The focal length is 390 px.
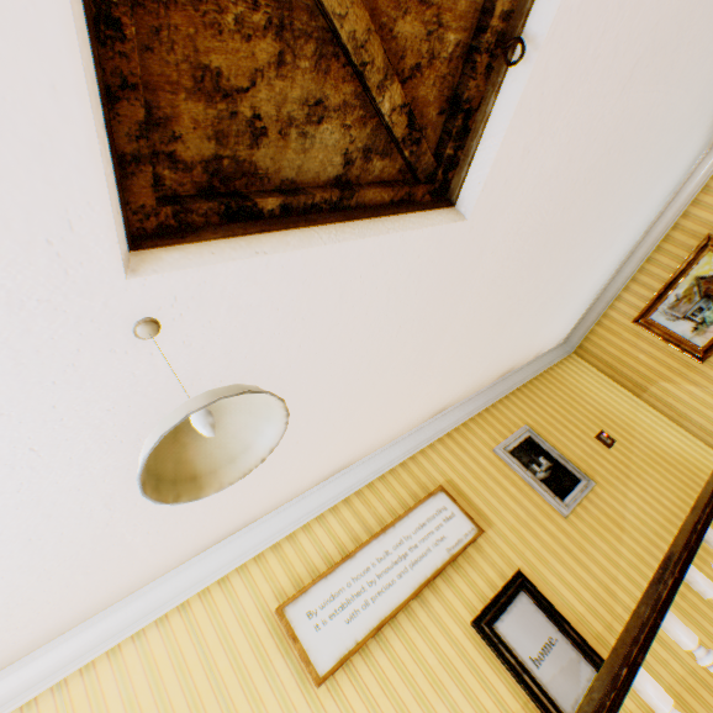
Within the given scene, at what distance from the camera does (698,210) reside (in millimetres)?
5109

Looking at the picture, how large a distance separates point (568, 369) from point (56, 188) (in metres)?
6.82

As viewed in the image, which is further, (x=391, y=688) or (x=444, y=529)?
(x=444, y=529)

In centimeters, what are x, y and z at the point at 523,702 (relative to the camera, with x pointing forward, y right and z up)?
(298, 127, -263)

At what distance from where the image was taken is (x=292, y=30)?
56.8 inches

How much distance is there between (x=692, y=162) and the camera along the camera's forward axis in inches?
193

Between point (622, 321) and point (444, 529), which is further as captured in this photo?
point (622, 321)

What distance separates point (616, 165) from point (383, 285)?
264cm

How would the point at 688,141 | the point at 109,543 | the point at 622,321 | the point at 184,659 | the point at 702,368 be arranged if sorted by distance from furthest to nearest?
the point at 622,321
the point at 702,368
the point at 688,141
the point at 184,659
the point at 109,543

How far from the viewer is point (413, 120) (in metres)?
2.01

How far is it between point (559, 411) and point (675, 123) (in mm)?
3437

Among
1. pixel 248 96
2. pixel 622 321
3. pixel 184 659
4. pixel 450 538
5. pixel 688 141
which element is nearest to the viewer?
pixel 248 96

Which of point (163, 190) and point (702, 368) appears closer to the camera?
point (163, 190)

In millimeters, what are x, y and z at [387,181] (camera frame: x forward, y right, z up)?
(2214, 171, 964)

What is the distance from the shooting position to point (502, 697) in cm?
297

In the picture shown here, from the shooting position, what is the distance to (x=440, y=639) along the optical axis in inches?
125

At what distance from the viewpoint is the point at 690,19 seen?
2.72m

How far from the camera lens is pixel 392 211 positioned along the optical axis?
221 cm

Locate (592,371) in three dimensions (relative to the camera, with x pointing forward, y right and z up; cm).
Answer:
(651, 382, -26)

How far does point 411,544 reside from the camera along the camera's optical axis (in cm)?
359

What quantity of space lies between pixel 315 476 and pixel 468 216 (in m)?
2.56

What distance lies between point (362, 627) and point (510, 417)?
3.28 meters

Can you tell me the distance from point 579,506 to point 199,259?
15.5ft
